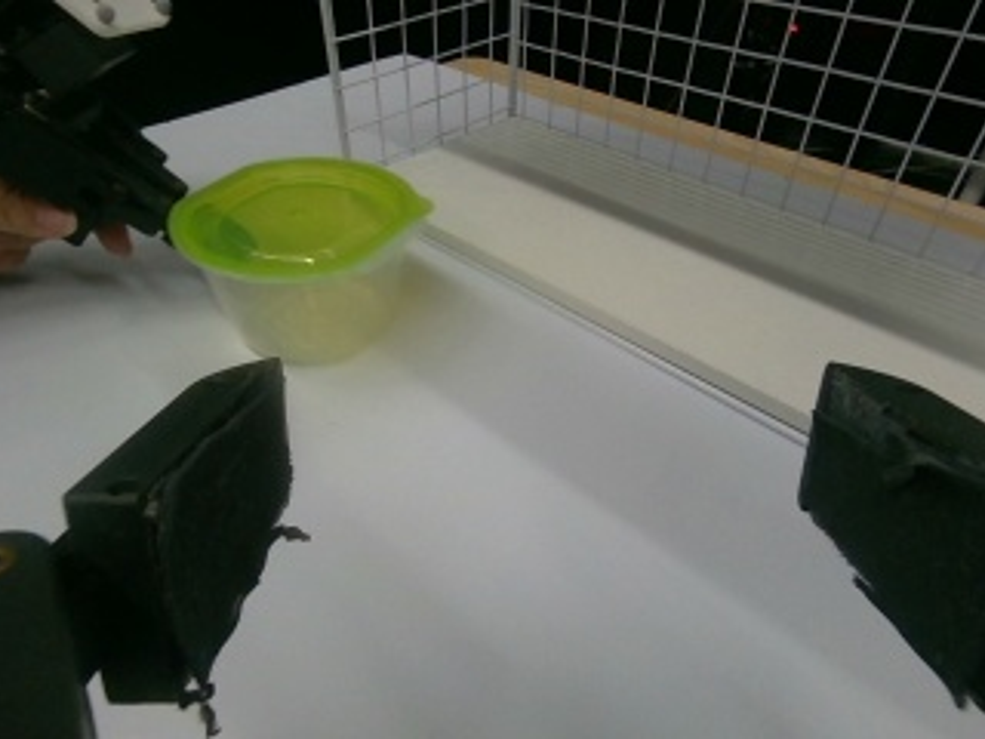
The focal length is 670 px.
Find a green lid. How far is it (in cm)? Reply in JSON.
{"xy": [297, 217], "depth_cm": 33.4}
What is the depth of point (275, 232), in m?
0.329
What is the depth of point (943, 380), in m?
0.280
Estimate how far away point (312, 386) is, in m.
0.300
